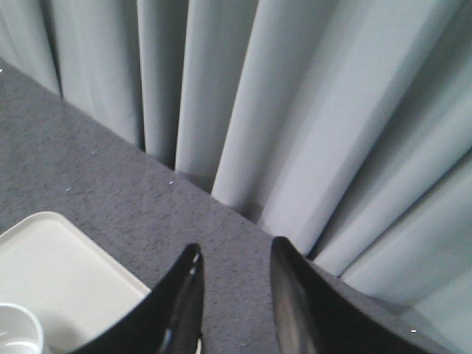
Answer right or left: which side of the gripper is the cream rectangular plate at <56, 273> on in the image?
left
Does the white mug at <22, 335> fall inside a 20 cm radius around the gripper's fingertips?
No
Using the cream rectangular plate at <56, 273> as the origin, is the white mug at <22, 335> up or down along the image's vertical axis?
down
